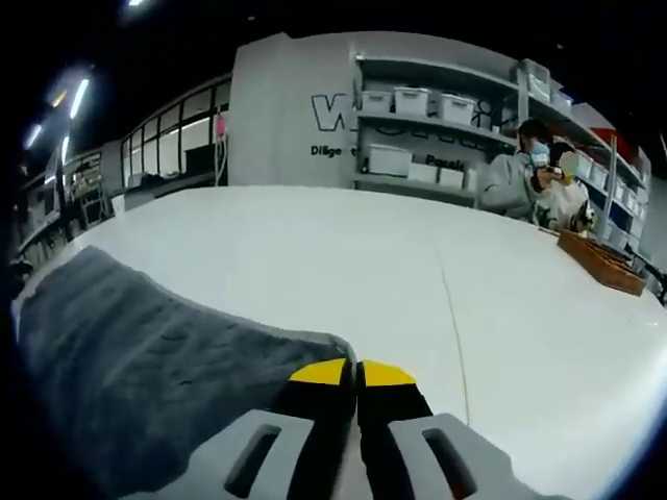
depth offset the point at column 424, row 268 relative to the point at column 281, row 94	-1.7 m.
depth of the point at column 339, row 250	0.3 m.
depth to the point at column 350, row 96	1.9 m.
